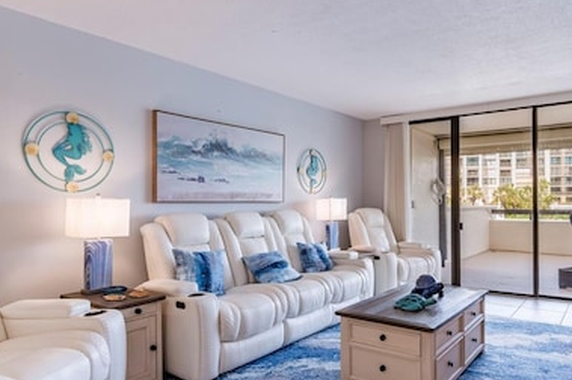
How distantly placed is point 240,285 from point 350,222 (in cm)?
205

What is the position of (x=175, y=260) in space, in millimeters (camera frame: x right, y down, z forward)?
(-795, 530, 3262)

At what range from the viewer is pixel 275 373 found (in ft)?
9.28

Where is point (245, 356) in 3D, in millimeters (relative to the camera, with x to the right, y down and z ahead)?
(-262, 1155, 2924)

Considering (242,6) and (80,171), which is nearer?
(242,6)

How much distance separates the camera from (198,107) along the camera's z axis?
3.92 metres

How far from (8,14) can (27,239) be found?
55.1 inches

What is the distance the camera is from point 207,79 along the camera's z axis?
4002 mm

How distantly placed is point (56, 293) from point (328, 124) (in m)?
3.50

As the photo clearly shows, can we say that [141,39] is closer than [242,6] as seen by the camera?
No

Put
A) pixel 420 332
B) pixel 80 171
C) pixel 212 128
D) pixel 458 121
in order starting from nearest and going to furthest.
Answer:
pixel 420 332 → pixel 80 171 → pixel 212 128 → pixel 458 121

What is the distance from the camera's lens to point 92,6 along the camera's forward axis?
9.12 ft

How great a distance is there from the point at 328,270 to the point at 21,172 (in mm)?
2526

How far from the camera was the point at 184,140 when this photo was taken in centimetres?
377

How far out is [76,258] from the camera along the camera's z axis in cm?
315

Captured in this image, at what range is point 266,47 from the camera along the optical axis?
331 cm

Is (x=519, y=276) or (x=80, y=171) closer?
(x=80, y=171)

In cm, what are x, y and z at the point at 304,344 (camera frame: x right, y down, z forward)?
(16, 124, 333)

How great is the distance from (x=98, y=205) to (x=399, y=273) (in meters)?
3.04

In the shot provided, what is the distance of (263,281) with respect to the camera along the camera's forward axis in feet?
11.7

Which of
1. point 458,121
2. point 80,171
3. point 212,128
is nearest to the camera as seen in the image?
point 80,171

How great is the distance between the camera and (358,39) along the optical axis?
9.99ft

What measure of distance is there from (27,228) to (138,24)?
4.95 ft
